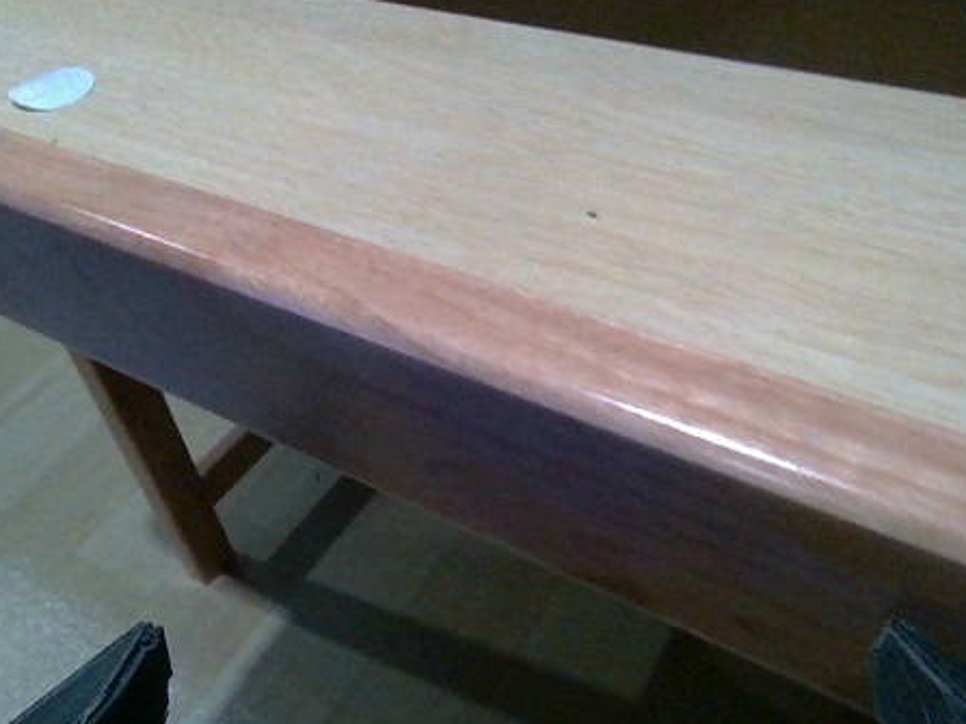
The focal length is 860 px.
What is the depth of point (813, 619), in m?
0.115
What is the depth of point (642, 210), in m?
0.185
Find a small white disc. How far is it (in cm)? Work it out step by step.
Position in the image: (55, 87)
Edges: (12, 103), (94, 75)
Size in the image = √((94 - 12)² + (103 - 75)²) = 87 px
True size ≈ 2.4 cm
Distance = focal length × true size / size in the image = 860 × 2.4 / 87 = 23.7 cm
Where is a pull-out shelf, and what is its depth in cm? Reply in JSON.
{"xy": [614, 219], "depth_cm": 18.4}
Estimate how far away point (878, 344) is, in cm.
15.2
